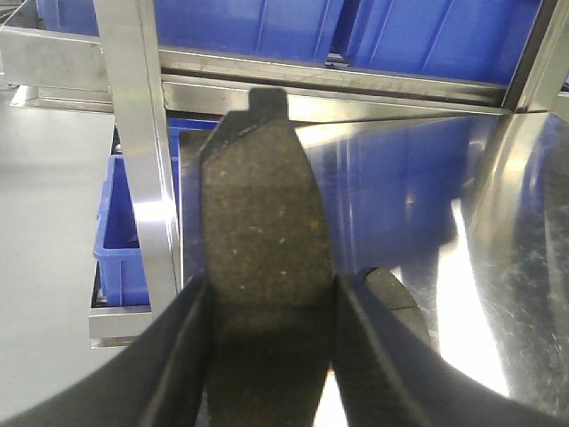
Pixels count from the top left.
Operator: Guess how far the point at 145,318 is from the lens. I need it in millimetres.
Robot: Roughly 912 millimetres from the viewpoint.
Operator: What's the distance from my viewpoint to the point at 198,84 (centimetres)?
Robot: 59.6 centimetres, roughly.
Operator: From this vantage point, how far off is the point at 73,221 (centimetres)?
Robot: About 170.2 centimetres.
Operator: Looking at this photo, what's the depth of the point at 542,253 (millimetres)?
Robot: The depth is 448 millimetres.
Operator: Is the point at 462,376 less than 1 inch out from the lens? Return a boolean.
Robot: false
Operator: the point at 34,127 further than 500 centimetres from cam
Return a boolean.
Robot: false
